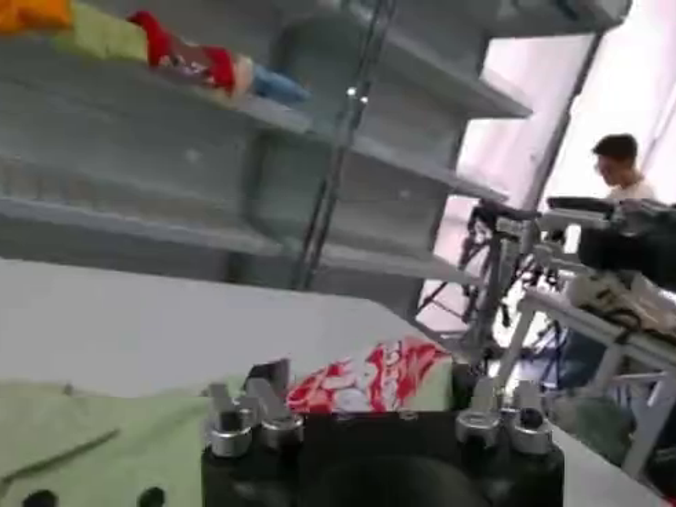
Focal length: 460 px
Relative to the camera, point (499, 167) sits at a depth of 96.0in.
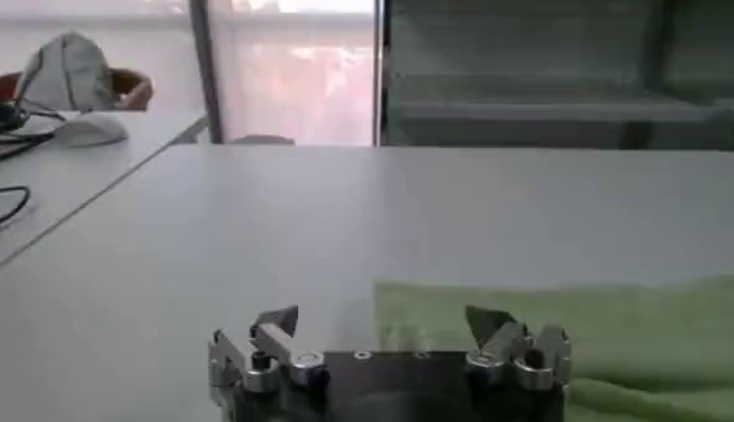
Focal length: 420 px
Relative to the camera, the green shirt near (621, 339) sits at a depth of 10.9in.
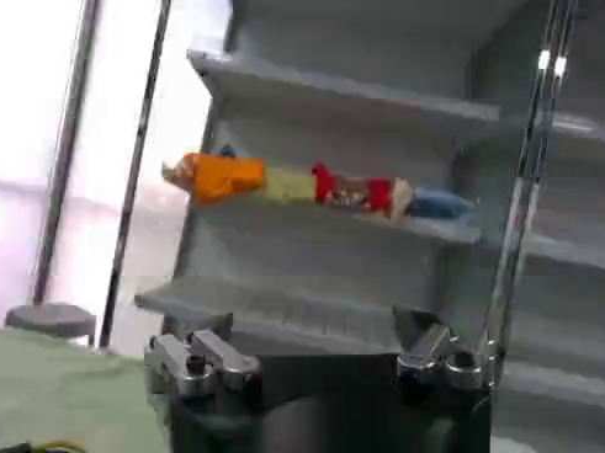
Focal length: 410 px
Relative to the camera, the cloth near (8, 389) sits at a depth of 15.9in.
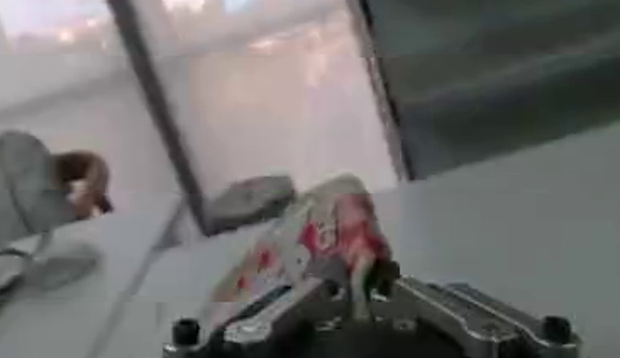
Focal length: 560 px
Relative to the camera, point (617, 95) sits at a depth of 58.5in.
